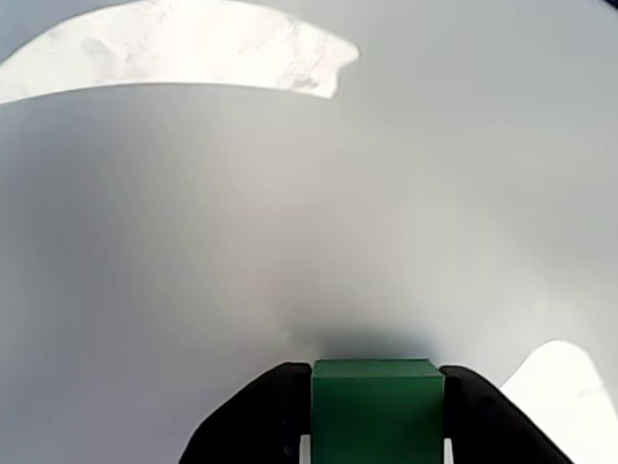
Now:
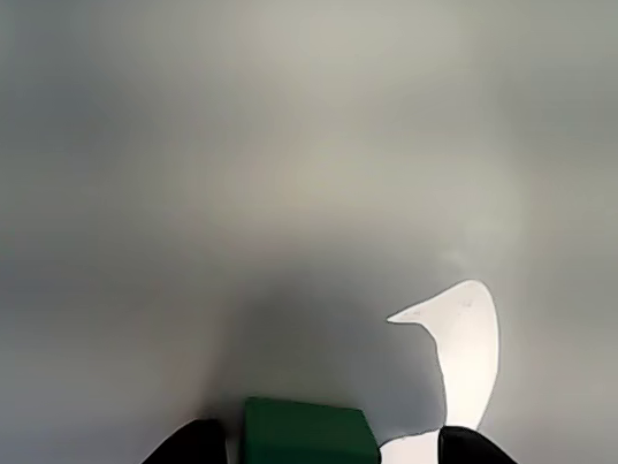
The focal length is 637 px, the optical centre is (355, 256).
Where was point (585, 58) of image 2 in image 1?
out of view
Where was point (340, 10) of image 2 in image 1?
[424, 253]
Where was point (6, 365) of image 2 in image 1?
out of view
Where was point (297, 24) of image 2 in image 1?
[392, 281]
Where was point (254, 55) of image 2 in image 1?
[366, 323]
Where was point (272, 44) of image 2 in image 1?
[377, 307]
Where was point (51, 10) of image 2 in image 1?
[160, 333]
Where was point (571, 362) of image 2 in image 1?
out of view
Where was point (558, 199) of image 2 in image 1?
out of view
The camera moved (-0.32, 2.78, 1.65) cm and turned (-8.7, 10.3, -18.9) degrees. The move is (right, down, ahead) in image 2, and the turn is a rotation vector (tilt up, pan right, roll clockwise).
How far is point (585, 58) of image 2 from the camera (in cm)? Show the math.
Same point in image 1: out of view, so can't triangulate
Estimated depth ≈ 12.5 cm
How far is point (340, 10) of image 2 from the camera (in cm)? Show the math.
Same point in image 1: (424, 253)
Lens distortion: too large to triangulate
Estimated depth ≈ 11.3 cm
